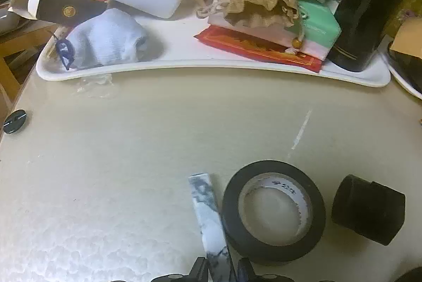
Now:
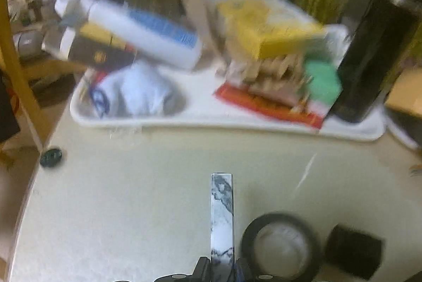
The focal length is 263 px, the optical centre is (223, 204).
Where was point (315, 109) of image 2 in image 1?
[312, 51]
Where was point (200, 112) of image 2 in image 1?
[179, 56]
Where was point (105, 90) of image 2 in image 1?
[70, 40]
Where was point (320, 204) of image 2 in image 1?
[325, 153]
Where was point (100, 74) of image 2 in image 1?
[70, 28]
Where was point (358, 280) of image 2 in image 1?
[374, 244]
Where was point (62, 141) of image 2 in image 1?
[28, 103]
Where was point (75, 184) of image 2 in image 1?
[39, 147]
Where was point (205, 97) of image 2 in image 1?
[185, 41]
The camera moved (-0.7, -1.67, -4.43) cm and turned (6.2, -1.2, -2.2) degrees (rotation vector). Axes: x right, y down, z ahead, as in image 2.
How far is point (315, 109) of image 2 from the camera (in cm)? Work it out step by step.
Same point in image 1: (312, 51)
Lens distortion: too large to triangulate
Depth ≈ 29.3 cm
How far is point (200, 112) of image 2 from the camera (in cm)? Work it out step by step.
Same point in image 1: (179, 56)
Lens distortion: too large to triangulate
Depth ≈ 29.4 cm
